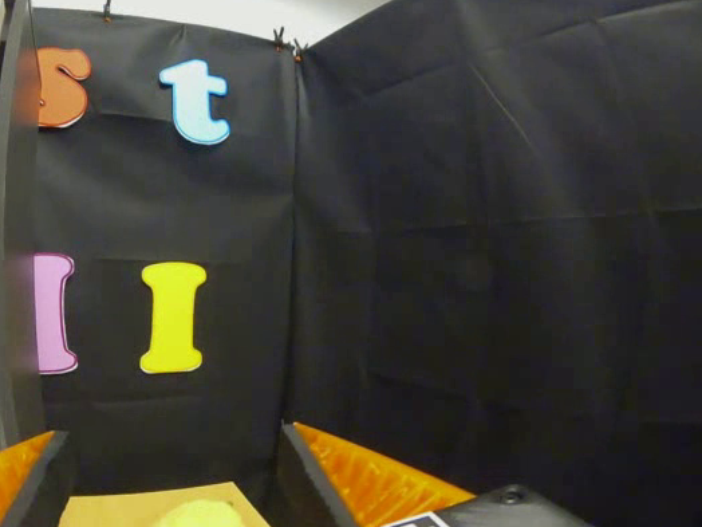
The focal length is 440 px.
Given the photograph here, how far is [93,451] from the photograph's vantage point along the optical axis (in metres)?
0.563

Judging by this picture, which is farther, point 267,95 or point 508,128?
point 267,95

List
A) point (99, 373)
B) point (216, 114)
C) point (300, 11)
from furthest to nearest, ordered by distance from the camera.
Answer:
point (300, 11) → point (216, 114) → point (99, 373)

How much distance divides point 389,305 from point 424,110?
1.009 feet

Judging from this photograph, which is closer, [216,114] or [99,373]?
[99,373]

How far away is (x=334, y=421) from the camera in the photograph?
0.673 m

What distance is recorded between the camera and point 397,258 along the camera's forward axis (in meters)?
0.616

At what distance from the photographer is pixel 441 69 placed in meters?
0.541

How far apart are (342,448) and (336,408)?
57.9 centimetres

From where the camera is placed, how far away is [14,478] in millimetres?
80

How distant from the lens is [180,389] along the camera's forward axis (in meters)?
0.661

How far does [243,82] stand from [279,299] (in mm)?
486

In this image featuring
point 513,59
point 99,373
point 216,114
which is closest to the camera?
point 513,59

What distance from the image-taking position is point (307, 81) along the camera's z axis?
2.669 ft

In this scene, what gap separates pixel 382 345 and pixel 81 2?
3.126ft

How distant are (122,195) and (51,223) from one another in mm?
128

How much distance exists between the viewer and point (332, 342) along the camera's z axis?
27.38 inches

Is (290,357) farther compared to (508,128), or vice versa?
(290,357)

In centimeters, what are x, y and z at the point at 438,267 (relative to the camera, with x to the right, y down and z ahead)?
(11.7, 0.7, 56.3)

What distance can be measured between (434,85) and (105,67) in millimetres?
551

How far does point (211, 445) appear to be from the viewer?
0.695 metres

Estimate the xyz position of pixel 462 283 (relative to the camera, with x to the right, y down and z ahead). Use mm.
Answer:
(143, 29, 534)

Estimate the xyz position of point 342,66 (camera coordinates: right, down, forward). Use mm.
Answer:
(12, -390, 708)
